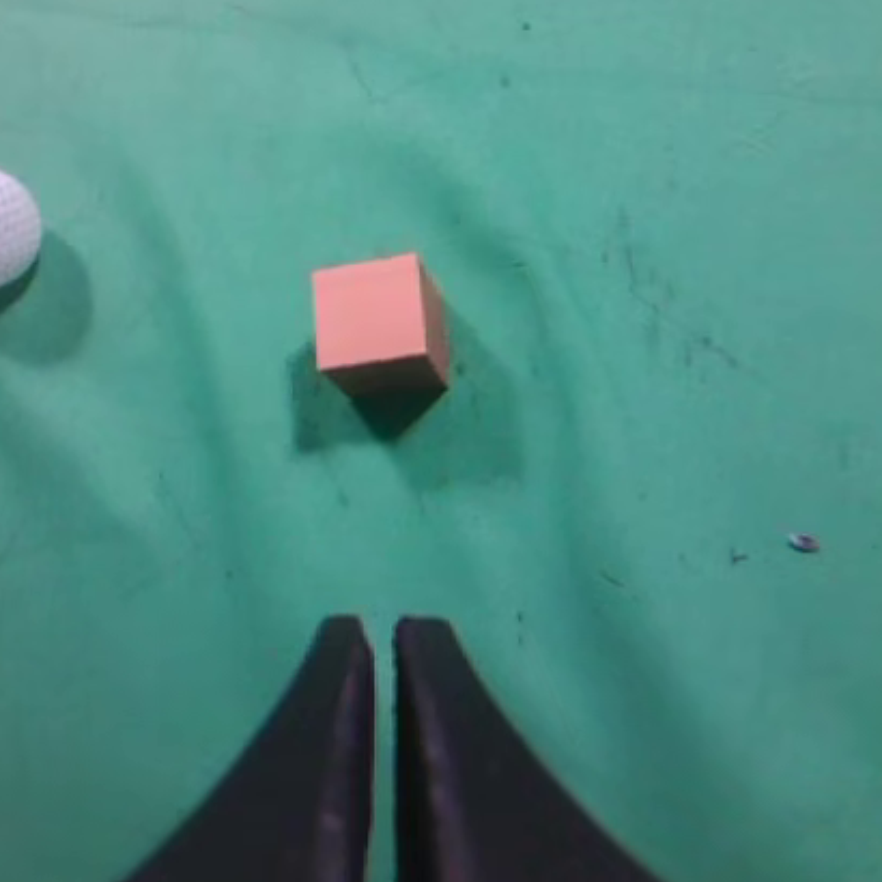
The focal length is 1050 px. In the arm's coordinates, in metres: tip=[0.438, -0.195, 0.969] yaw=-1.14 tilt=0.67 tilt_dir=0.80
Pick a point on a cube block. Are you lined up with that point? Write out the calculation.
Cube block: at (377, 308)
Going straight down, the gripper lands at: (540, 608)
Offset right in the image ~ -0.040 m
Offset up in the image ~ 0.081 m
Image right, in the arm's axes = (cos(yaw), sin(yaw)) = (cos(-1.14), sin(-1.14)) = (0.418, -0.909)
Image up, in the arm's axes = (-sin(yaw), cos(yaw)) = (0.909, 0.418)
Move = offset right * image right + offset up * image up = -0.040 * (0.418, -0.909) + 0.081 * (0.909, 0.418) = (0.057, 0.070) m
Target = tip + move = (0.438, -0.195) + (0.057, 0.070) = (0.495, -0.125) m
Distance to move = sqrt(0.057**2 + 0.070**2) = 0.090 m
Lined up (within 0.02 m)? 0.090 >= 0.02, so no
